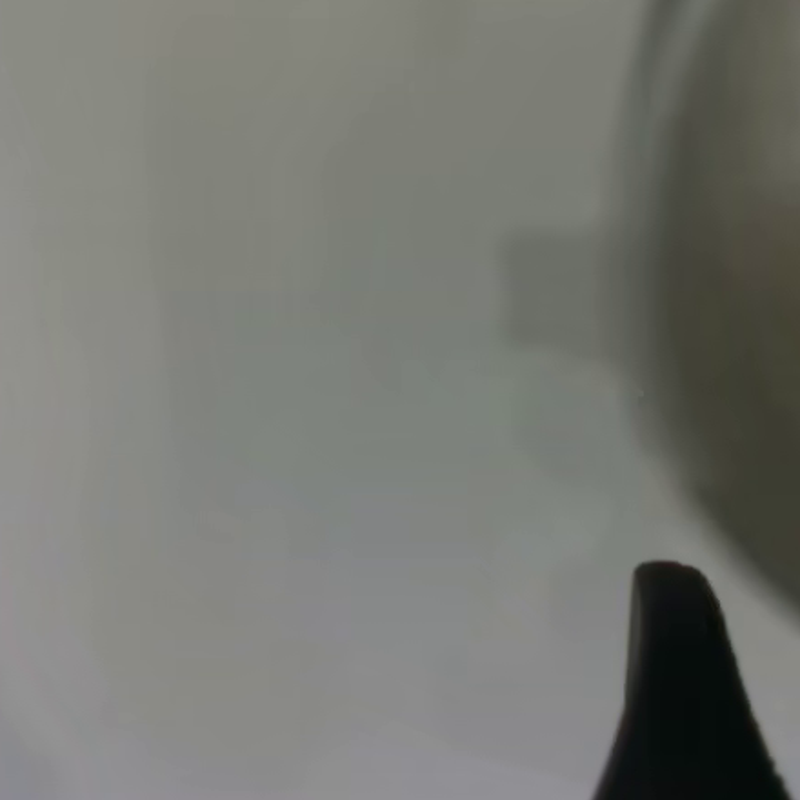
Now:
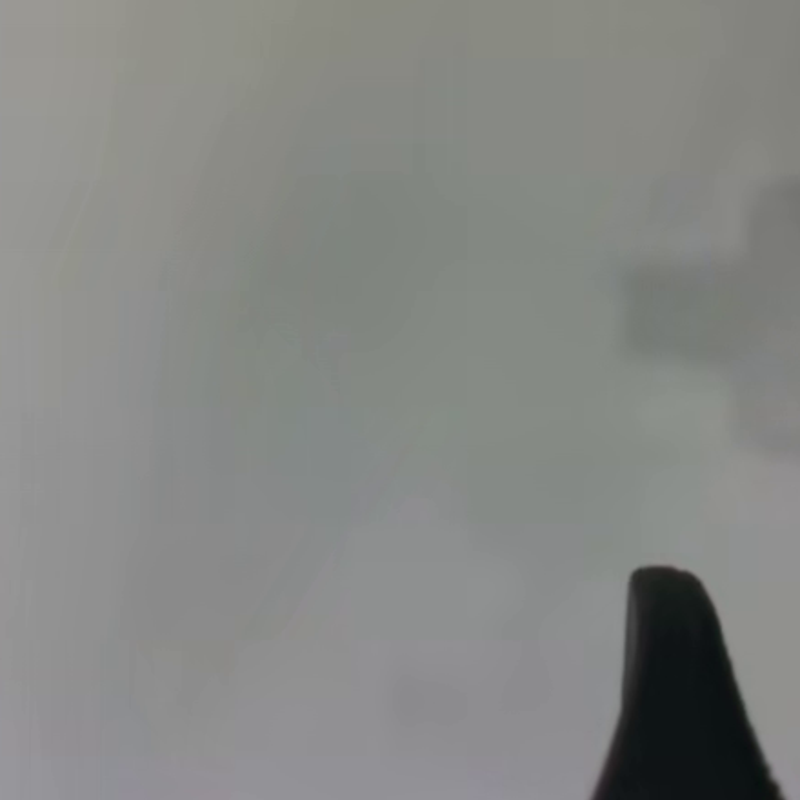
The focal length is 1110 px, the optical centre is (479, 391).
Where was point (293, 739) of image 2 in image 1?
[405, 532]
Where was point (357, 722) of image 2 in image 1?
[484, 475]
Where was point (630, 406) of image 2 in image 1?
out of view
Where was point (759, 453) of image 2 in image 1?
out of view
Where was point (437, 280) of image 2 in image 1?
out of view
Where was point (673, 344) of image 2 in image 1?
out of view
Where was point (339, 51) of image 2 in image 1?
out of view
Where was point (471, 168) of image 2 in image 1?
out of view
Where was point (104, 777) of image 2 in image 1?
[186, 673]
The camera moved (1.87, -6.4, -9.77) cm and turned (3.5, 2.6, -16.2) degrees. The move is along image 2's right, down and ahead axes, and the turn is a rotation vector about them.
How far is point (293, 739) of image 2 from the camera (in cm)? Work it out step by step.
Match in image 1: (405, 532)
Lens distortion: small
Corrected for the turn = (405, 532) rotated by (-3.5, -2.6, 16.2) degrees = (307, 568)
Shift in y = 568 - 739 = -171 px
Pixels from centre = 568 - 391 = 177 px
Depth = (focal length * move down - pixels from centre * move ahead) / shift = (1110 * (-6.4) - 177 * (-9.77)) / (-171) = (-7104 - (-1729.29)) / (-171) = -5374.71 / (-171) = 31.4 cm
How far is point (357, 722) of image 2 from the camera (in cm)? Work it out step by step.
Match in image 1: (484, 475)
Lens distortion: small
Corrected for the turn = (484, 475) rotated by (-3.5, -2.6, 16.2) degrees = (401, 534)
Shift in y = 534 - 722 = -188 px
Pixels from centre = 534 - 391 = 143 px
Depth = (focal length * move down - pixels from centre * move ahead) / shift = (1110 * (-6.4) - 143 * (-9.77)) / (-188) = (-7104 - (-1397.11)) / (-188) = -5706.89 / (-188) = 30.4 cm
